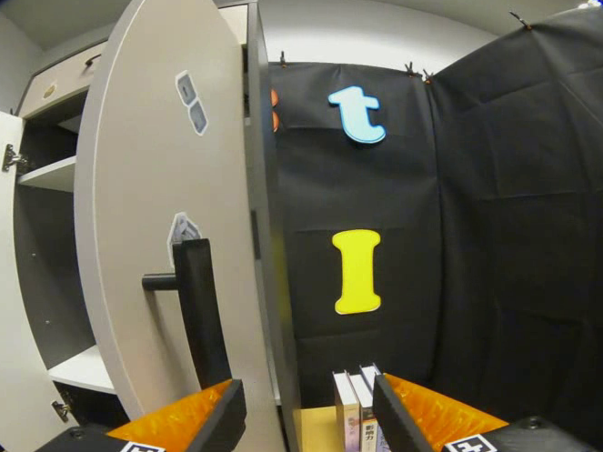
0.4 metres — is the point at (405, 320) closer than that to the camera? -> no
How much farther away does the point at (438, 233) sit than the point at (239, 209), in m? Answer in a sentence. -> The range offset of the point at (438, 233) beyond the point at (239, 209) is 0.727 metres.
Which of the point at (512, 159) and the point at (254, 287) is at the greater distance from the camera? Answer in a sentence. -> In terms of distance to the camera, between the point at (512, 159) and the point at (254, 287) the larger belongs to the point at (512, 159).
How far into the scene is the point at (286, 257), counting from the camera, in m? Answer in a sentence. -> From where the picture was taken, the point at (286, 257) is about 0.967 metres away.
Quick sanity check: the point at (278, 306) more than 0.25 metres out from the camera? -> yes
